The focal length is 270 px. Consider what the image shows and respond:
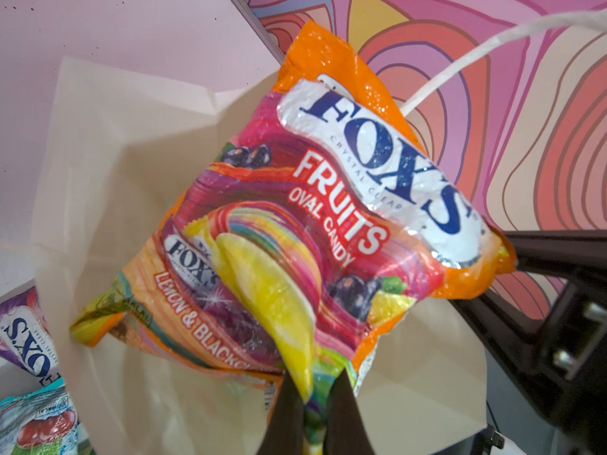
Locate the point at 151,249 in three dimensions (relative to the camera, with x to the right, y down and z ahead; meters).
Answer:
(-0.055, 0.007, 0.097)

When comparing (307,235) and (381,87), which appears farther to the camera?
(381,87)

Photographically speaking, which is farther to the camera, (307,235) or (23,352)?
(23,352)

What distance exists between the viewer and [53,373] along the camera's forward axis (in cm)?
24.7

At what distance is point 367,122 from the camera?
0.315 ft

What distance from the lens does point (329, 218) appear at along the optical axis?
3.38 inches

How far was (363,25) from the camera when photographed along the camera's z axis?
406 mm

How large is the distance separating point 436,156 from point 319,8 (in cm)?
30.7

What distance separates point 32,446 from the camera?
219 millimetres

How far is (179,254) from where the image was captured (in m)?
0.093

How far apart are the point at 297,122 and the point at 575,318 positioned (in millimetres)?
123

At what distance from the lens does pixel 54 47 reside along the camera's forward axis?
1.128 ft

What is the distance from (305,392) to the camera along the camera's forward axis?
0.225 ft

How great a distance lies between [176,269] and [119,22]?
1.547 feet

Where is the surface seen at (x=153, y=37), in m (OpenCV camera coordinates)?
(-0.227, -0.270, 0.399)

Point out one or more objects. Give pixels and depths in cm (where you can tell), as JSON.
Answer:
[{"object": "paper bag", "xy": [109, 154]}, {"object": "orange packet", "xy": [315, 220], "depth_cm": 8.5}]

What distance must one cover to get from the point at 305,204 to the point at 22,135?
0.404 metres

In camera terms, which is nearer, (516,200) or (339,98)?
(339,98)
